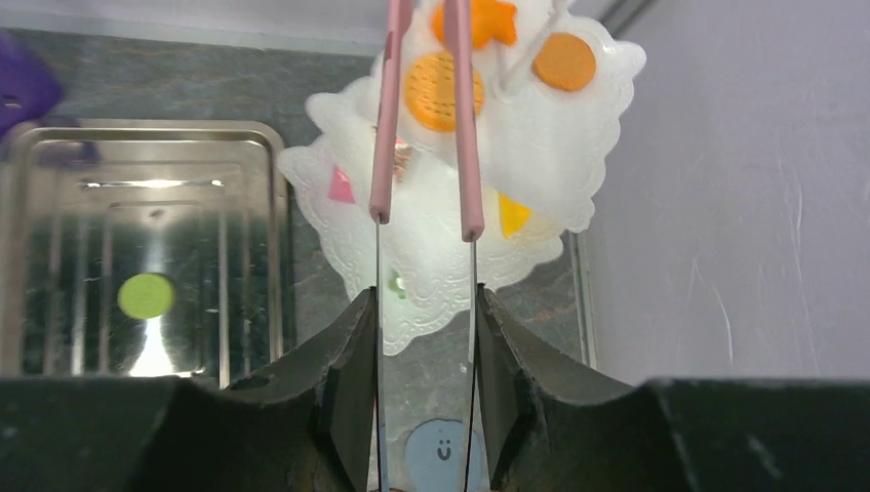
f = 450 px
- how far ahead of the gripper tips is the orange pastry at (x=563, y=66) along its axis
Reply in plain English.
- For the fingertips to be even with the orange pastry at (x=563, y=66), the arm must advance 18.5 centimetres.
- Which way, and how far, should the hand shift sideways to be centered on the orange pastry at (x=563, y=66)? Reply in plain English.
- The lateral move that lines the hand up with the orange pastry at (x=563, y=66) is 8.4 centimetres to the right.
